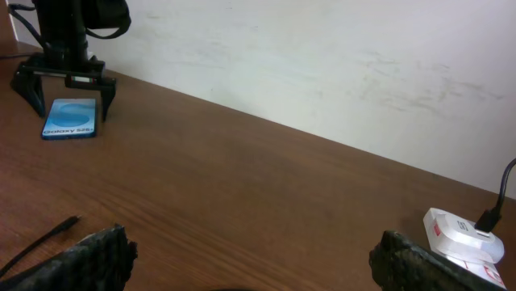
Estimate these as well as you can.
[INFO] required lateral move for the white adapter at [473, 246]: Right.
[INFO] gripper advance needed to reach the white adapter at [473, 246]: 6.7 inches.
